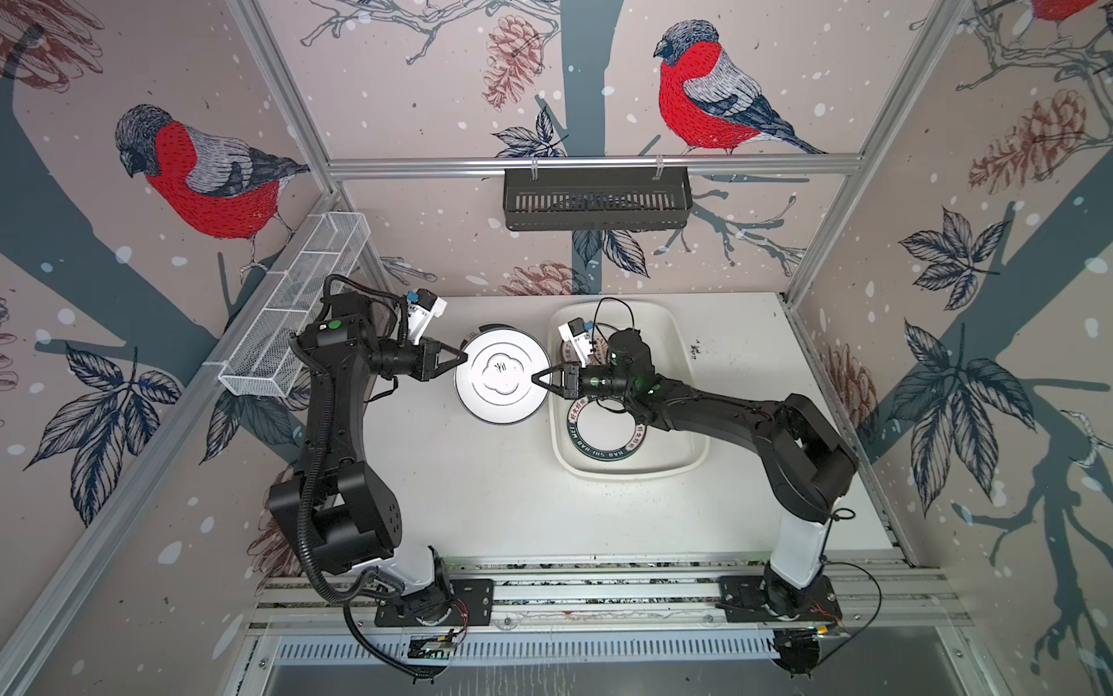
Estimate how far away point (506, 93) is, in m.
0.865
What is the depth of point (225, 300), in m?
0.705
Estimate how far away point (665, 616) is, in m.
0.736
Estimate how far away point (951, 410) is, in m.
0.736
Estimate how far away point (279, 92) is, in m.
0.808
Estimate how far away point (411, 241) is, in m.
1.123
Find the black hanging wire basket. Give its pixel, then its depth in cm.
(534, 202), 95.5 cm
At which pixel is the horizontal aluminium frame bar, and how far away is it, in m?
(339, 167), 0.941 m
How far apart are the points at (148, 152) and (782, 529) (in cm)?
102.1
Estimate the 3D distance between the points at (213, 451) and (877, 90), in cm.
137.6
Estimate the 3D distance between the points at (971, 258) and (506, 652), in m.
1.003
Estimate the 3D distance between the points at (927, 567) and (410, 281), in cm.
136.9
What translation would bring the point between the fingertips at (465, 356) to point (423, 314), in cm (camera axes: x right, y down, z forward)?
-5.3, -7.4, -6.8
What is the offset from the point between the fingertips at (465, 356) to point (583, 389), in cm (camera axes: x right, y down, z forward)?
21.6, 5.9, -1.3
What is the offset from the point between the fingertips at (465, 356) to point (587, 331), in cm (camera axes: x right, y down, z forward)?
22.4, -4.6, 0.7
